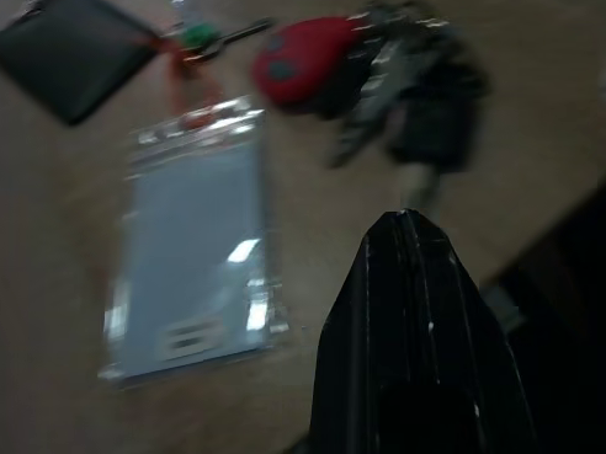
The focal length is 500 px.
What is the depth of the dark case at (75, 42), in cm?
26.2
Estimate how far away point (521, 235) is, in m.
0.158
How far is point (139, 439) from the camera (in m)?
0.151
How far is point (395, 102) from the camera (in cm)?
18.9
